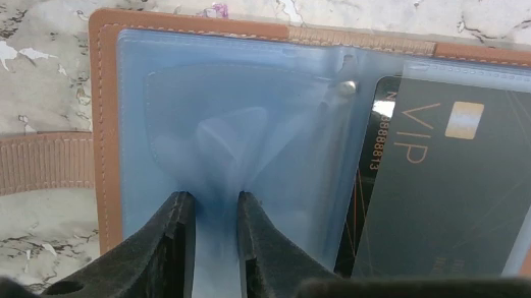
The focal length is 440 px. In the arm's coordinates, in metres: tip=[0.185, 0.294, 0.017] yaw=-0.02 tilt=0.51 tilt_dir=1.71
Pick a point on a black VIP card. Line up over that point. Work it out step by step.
Black VIP card: pixel (472, 135)
Where the gripper would land: (216, 198)
Offset right in the image ≈ 0.081 m
Offset up in the image ≈ 0.025 m
Image right, in the arm's axes = (cos(yaw), sin(yaw)) = (cos(-0.02), sin(-0.02)) = (1.000, -0.020)
Image up, in the arm's axes = (-sin(yaw), cos(yaw)) = (0.020, 1.000)
Move = offset right * image right + offset up * image up = 0.081 * (1.000, -0.020) + 0.025 * (0.020, 1.000) = (0.082, 0.023) m
Goal = tip + move = (0.185, 0.294) + (0.082, 0.023) = (0.267, 0.317) m
Distance to move = sqrt(0.082^2 + 0.023^2) = 0.085 m
Already lined up (within 0.02 m)? 0.085 >= 0.02, so no
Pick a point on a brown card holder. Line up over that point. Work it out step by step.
Brown card holder: pixel (1, 164)
Where the gripper would land: (216, 198)
Offset right in the image ≈ -0.074 m
Offset up in the image ≈ 0.012 m
Image right, in the arm's axes = (cos(yaw), sin(yaw)) = (cos(-0.02), sin(-0.02)) = (1.000, -0.020)
Image up, in the arm's axes = (-sin(yaw), cos(yaw)) = (0.020, 1.000)
Move = offset right * image right + offset up * image up = -0.074 * (1.000, -0.020) + 0.012 * (0.020, 1.000) = (-0.074, 0.013) m
Goal = tip + move = (0.185, 0.294) + (-0.074, 0.013) = (0.111, 0.307) m
Distance to move = sqrt((-0.074)^2 + 0.013^2) = 0.075 m
Already lined up (within 0.02 m)? 0.075 >= 0.02, so no
